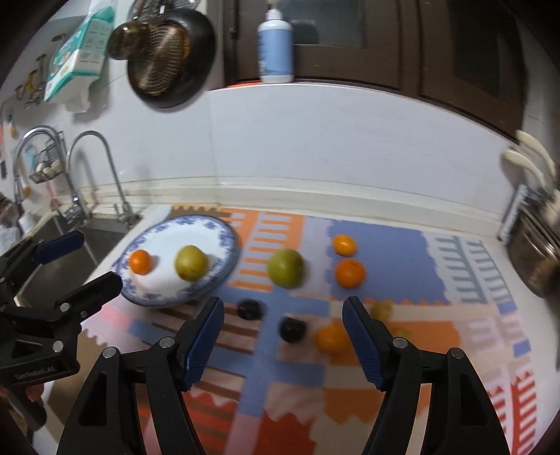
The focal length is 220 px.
The direct distance between the worktop near [395, 259] and the blue-rimmed plate near [224, 238] works out to 28.2 centimeters.
The real width of the green apple near [285, 268] is roughly 4.8 centimeters.
Comparing the worktop near [395, 259] with the green apple near [285, 268], the nearer to the camera is the green apple.
The yellow-green fruit near [190, 263] lies at a distance from the patchwork mat near [385, 245] of about 30.5 centimeters.
Relative to the camera, the tap near [111, 161] sits at a depth of 33.0 centimeters.
The distance separating the green apple near [285, 268] and the orange near [141, 261] is roughly 21.9 centimeters.
